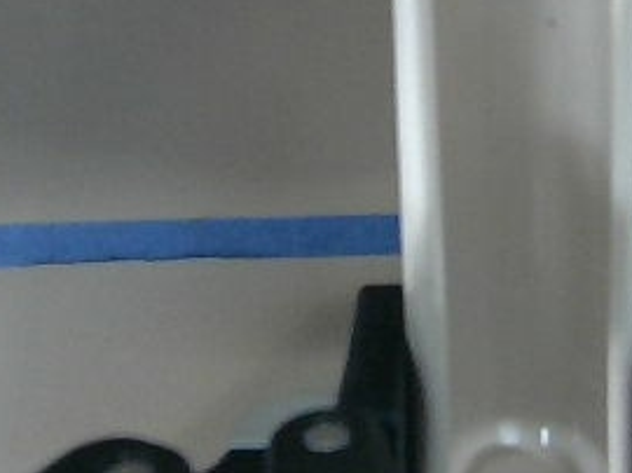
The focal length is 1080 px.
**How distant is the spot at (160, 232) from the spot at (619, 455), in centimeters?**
12.3

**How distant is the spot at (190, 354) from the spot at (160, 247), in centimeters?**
2.6

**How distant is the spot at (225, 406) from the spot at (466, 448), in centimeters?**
11.4

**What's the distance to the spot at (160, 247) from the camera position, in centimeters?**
23.6

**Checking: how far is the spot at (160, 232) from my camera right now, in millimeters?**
235

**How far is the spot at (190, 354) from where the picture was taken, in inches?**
9.7

